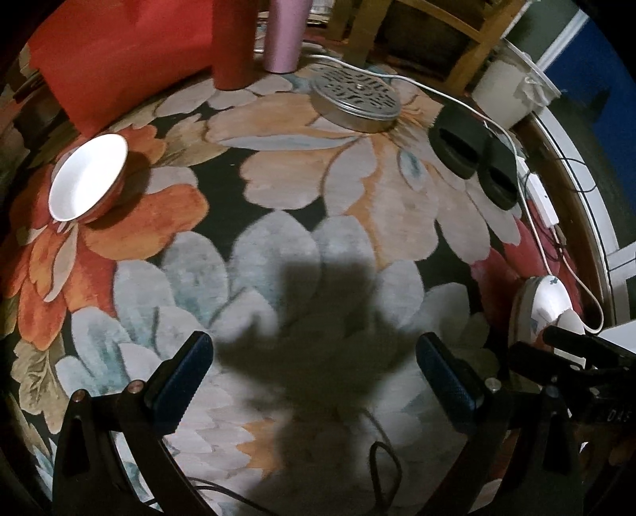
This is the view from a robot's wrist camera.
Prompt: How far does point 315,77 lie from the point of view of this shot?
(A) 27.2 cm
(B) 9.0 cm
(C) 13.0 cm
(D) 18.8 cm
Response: A

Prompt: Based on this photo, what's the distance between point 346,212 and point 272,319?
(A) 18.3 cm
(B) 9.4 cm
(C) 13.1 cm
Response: C

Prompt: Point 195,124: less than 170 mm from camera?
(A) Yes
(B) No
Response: B

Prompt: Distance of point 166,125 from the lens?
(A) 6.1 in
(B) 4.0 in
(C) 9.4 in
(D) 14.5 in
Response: C

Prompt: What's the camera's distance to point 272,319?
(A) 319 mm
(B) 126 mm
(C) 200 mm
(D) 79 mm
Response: C

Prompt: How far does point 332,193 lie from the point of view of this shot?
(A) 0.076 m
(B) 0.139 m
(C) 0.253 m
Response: C

